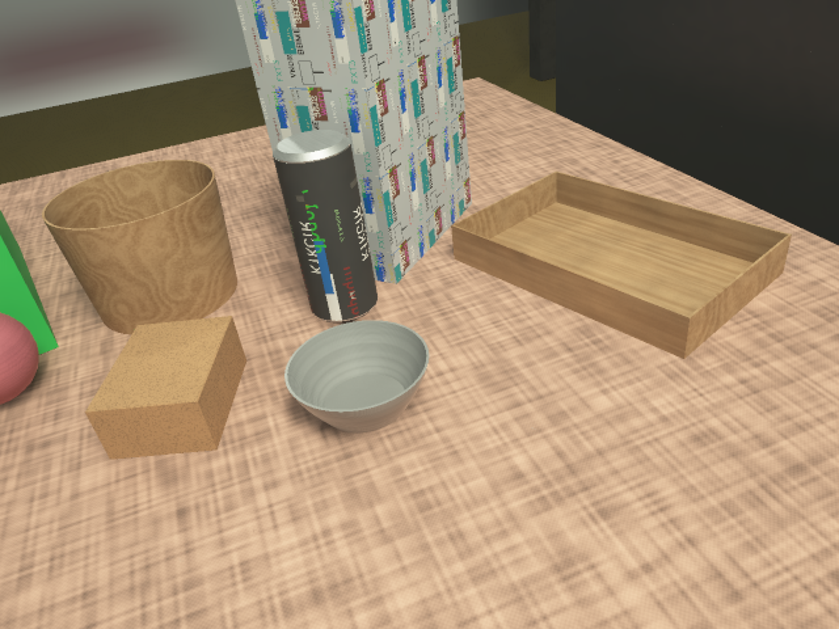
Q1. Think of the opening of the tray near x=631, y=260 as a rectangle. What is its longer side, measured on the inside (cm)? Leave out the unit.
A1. 20.8

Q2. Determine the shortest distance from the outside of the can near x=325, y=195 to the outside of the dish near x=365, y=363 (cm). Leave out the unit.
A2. 4.8

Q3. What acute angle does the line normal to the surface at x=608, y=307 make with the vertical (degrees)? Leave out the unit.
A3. 90

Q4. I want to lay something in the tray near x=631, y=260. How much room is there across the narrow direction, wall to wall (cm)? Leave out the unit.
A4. 13.2

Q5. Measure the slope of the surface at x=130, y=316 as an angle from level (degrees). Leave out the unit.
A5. 85

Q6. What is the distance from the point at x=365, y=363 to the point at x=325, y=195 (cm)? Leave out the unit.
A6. 11.5

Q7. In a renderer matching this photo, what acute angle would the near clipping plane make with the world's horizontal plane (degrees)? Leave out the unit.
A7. 56

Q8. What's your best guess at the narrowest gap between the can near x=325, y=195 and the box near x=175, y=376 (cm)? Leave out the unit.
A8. 6.3

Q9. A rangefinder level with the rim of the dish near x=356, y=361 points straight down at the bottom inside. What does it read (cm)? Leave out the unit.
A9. 3.2

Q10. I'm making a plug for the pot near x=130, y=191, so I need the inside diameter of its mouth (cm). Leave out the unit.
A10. 12.6

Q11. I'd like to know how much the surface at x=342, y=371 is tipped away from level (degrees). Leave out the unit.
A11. 57

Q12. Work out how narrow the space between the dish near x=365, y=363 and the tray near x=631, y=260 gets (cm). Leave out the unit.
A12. 11.9

